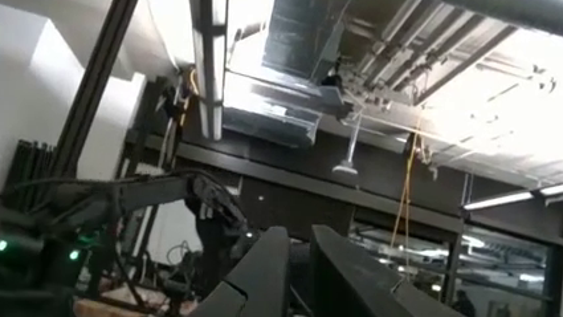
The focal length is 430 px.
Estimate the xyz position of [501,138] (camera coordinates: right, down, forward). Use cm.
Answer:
(195.7, -17.4, 388.9)

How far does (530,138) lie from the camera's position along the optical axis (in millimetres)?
3742

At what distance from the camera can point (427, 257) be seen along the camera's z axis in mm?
4520

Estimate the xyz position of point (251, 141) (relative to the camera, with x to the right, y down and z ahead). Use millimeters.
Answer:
(-336, -184, 4668)

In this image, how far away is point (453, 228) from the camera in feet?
15.107

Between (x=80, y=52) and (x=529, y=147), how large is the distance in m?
4.194

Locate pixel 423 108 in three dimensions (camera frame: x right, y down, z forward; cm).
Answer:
(122.2, -43.3, 377.6)

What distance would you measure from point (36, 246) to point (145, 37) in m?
3.519

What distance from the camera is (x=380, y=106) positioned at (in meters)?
3.647

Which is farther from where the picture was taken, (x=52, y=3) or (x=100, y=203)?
(x=52, y=3)

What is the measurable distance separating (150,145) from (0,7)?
1.681 m

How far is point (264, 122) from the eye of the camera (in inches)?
173.56

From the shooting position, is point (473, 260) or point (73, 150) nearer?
point (73, 150)

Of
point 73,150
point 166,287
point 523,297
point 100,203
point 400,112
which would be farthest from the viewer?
point 523,297

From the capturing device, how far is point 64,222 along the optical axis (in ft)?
1.655

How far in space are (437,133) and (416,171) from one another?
0.715 m

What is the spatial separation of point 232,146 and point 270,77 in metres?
1.272

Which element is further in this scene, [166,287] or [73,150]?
[166,287]

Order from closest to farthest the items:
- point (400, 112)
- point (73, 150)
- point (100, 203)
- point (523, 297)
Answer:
point (100, 203) → point (73, 150) → point (400, 112) → point (523, 297)

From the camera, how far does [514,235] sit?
15.097 ft

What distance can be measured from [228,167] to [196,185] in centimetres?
393.0

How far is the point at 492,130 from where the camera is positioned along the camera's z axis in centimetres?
381.5

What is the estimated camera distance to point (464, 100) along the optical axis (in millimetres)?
3508
